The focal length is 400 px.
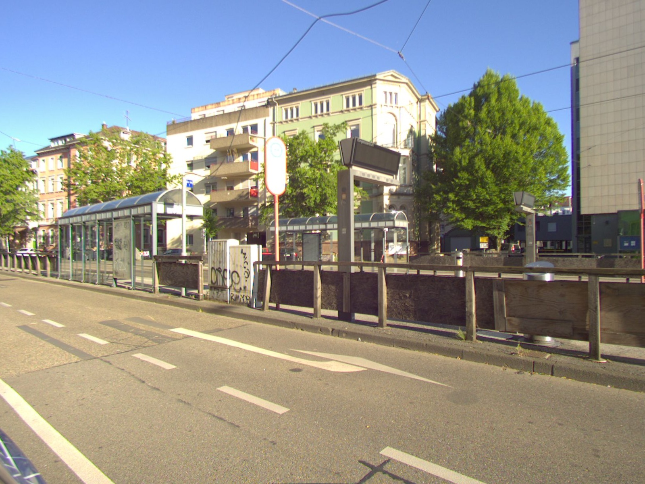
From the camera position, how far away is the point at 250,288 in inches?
342

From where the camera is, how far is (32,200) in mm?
54309

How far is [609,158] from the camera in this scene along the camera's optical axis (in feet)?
108

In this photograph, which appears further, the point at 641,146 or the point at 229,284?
the point at 641,146

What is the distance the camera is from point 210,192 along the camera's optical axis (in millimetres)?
44874

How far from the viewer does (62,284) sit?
15.0 metres

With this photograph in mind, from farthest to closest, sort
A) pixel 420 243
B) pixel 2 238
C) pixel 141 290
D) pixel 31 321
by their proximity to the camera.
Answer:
pixel 2 238, pixel 420 243, pixel 141 290, pixel 31 321

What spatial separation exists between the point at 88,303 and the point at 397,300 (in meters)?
8.38

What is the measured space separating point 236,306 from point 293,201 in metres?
23.9

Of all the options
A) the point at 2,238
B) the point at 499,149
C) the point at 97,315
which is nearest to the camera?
the point at 97,315

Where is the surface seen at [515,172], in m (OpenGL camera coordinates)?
(13.48, 4.74, -28.26)

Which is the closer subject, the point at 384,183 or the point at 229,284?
the point at 384,183

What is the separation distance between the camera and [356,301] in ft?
22.6

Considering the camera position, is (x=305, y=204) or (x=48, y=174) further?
(x=48, y=174)

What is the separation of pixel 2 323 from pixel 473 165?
27.8m

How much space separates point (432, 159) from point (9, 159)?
56864 millimetres

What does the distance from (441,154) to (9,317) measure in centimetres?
3018

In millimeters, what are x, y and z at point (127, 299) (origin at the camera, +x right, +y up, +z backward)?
(-5453, -1569, -11225)

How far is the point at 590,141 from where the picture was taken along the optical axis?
33.6 meters

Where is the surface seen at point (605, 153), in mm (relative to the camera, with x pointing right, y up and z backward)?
(23041, 7032, -32976)

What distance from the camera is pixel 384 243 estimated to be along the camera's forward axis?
2033 centimetres

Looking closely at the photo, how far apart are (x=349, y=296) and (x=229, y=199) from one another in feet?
118

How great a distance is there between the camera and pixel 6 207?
171 ft
